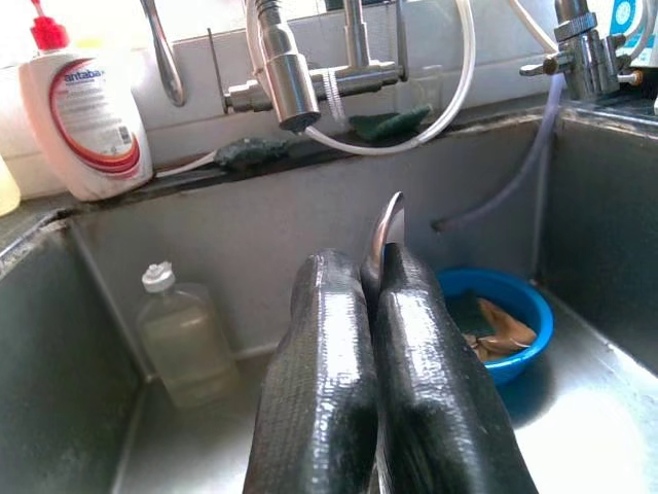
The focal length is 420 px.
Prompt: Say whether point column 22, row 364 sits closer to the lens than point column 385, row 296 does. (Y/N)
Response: N

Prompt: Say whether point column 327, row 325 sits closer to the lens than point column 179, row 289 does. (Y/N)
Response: Y

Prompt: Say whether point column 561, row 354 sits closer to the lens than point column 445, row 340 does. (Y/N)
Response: N

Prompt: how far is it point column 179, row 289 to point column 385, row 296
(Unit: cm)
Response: 35.7 cm

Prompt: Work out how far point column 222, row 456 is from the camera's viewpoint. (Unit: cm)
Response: 37.4 cm

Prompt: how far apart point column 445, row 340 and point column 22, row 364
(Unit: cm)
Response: 33.7 cm

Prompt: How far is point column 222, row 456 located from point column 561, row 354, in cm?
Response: 34.1 cm

